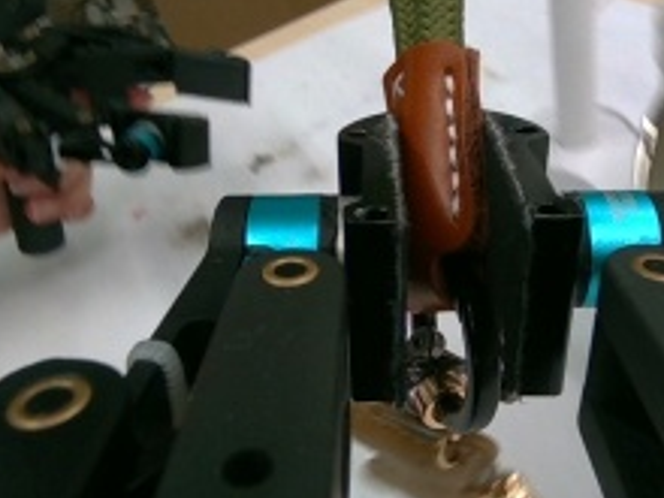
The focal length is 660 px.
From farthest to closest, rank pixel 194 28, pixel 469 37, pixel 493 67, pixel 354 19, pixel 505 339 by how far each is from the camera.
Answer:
pixel 194 28 → pixel 354 19 → pixel 469 37 → pixel 493 67 → pixel 505 339

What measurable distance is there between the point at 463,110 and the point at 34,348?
30.2 cm

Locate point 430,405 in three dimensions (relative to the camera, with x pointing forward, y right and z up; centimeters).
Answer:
(10.6, 1.6, -2.5)

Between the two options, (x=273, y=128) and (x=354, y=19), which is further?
(x=354, y=19)

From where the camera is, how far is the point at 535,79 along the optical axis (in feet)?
1.296

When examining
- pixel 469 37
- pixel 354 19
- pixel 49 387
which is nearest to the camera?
pixel 49 387

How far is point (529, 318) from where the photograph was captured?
3.49 inches

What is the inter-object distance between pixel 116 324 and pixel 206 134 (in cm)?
11.8

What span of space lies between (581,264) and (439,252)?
0.023m

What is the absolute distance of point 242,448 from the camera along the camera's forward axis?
2.13 inches

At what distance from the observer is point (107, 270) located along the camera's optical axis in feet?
1.220

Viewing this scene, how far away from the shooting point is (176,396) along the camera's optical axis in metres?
0.071

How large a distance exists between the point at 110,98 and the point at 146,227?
9.3cm

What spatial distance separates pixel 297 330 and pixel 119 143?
0.759ft

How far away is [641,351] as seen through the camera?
0.066 meters

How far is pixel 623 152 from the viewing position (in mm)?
303

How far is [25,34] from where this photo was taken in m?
0.313

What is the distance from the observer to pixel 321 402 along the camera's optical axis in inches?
2.29

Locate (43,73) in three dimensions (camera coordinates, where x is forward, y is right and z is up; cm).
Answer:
(30.3, -13.0, 8.0)

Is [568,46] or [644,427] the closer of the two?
[644,427]

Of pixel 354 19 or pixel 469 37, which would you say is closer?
pixel 469 37

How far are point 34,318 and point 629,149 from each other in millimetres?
315

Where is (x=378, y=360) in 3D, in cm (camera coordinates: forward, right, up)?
(8.9, 0.6, -1.5)
